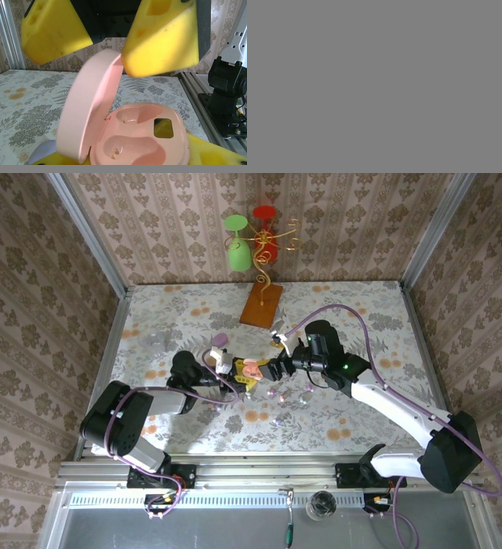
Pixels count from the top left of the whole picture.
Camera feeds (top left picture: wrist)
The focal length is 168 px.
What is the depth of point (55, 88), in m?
0.562
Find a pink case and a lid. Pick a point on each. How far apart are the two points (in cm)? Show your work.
Pink case: at (141, 151), depth: about 6.0 cm
Lid: at (86, 113), depth: about 5.5 cm
Difference across the image: about 2.4 cm
Depth difference = 6.0 - 5.5 = 0.5 cm
Distance = sqrt(difference across the image^2 + depth difference^2) = sqrt(2.4^2 + 0.5^2) = 2.5 cm
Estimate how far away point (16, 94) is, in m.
0.512
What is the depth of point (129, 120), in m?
0.078
